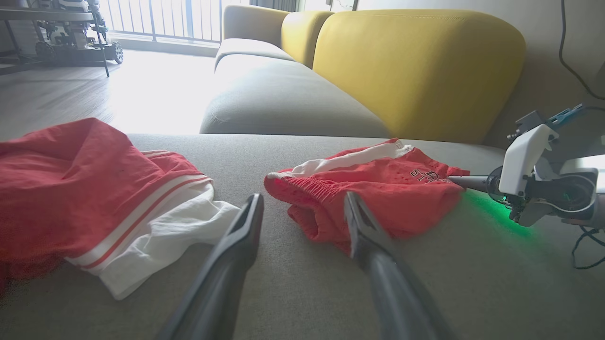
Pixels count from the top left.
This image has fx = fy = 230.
[INFO] farther from lens, point (258, 171) or point (316, 292): point (258, 171)
[INFO] farther from lens, point (157, 258) or point (457, 147): point (457, 147)
[INFO] Distance (point (157, 258), point (495, 17)) (m): 0.892
[INFO] point (82, 188) vs point (495, 17) closest: point (82, 188)
[INFO] point (358, 51) depth value (m): 0.946
[INFO] point (358, 51) ↔ point (457, 147) distance (m): 0.605
[INFO] dist point (82, 188) to point (316, 292) (m): 0.204
